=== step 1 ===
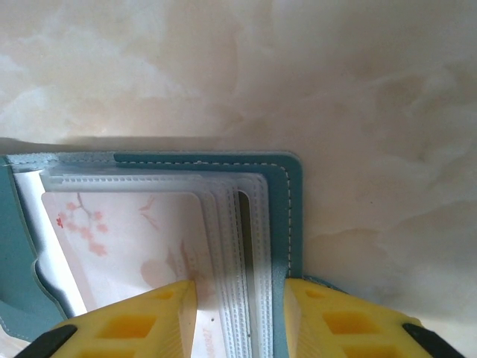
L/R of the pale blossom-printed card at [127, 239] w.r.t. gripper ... left
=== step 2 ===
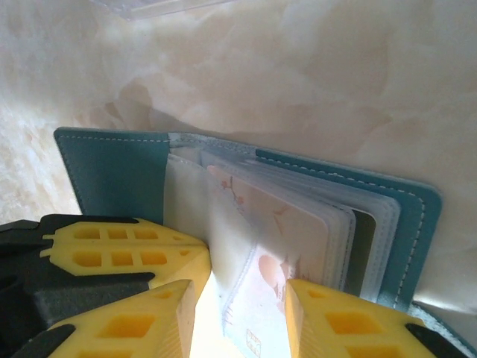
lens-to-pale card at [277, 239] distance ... 9.4 centimetres
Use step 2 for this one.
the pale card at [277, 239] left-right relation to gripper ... right
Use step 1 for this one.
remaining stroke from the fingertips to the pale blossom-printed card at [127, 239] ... 0.7 centimetres
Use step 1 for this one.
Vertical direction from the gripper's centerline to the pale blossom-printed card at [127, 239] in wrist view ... up
